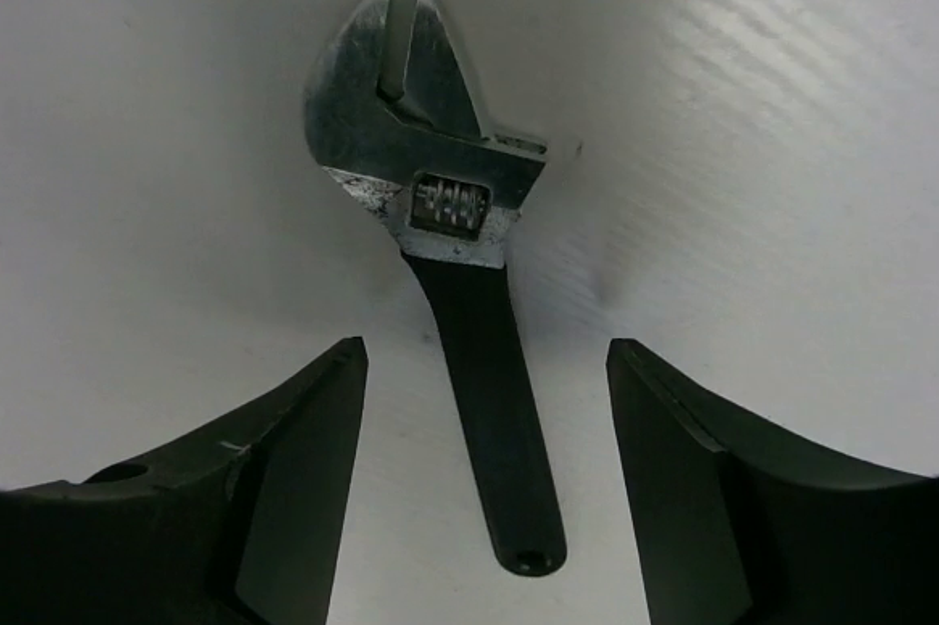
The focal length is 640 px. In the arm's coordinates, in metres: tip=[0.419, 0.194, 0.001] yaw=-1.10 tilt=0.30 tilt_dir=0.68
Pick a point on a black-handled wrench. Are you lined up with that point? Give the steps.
Black-handled wrench: pixel (400, 139)
Spot straight below the gripper: (487, 325)
Gap right in the image ≈ -0.016 m
Gap up in the image ≈ 0.051 m
Image right, in the arm's axes = (cos(yaw), sin(yaw)) = (cos(-1.10), sin(-1.10)) = (0.454, -0.891)
Image up, in the arm's axes = (-sin(yaw), cos(yaw)) = (0.891, 0.454)
Move = gap right × image right + gap up × image up = -0.016 × (0.454, -0.891) + 0.051 × (0.891, 0.454) = (0.038, 0.037) m
Goal = tip + move = (0.419, 0.194) + (0.038, 0.037) = (0.457, 0.231) m
Length of the move = √(0.038² + 0.037²) = 0.053 m
Lined up (within 0.02 m)? 0.053 ≥ 0.02, so no
